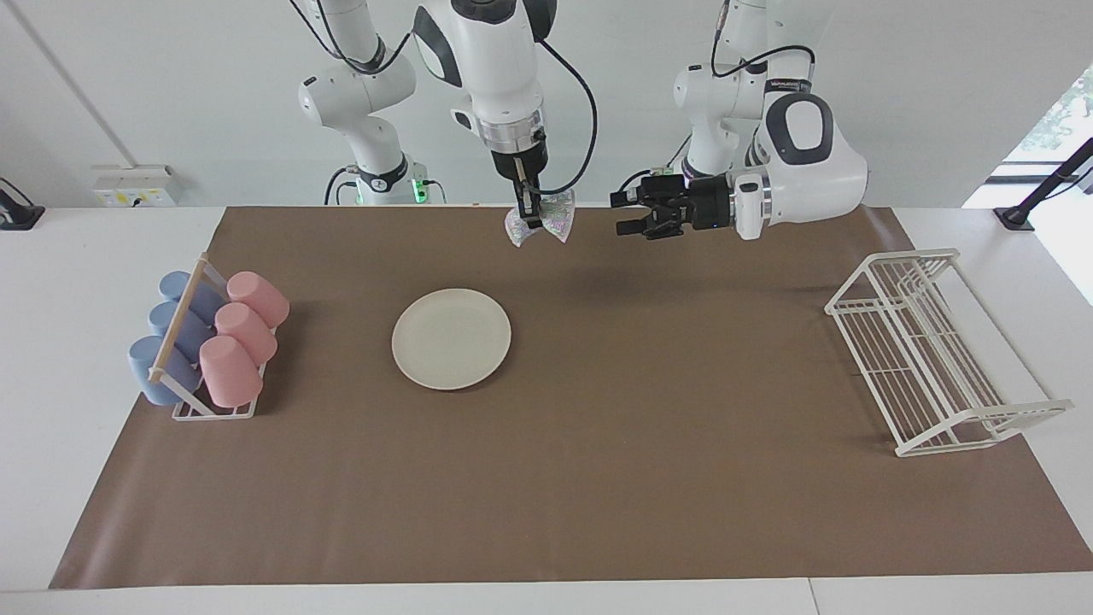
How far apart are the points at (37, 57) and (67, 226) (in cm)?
76.1
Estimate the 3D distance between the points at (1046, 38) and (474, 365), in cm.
200.4
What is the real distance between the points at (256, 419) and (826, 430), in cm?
100.7
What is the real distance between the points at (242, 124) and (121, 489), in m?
1.305
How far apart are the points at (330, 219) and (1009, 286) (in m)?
1.522
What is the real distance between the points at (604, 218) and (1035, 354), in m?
0.908
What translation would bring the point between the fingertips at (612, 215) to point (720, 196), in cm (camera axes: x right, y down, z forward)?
14.1, -1.6, -6.5
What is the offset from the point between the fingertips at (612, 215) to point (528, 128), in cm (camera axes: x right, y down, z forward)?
-12.2, -7.7, -15.9
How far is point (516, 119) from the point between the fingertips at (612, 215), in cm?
23.8
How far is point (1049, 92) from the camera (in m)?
1.760
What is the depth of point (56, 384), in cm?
95.4
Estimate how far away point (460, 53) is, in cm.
56.2
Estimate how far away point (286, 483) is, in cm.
86.4
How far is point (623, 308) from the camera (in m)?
1.081
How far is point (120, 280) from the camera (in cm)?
109.4
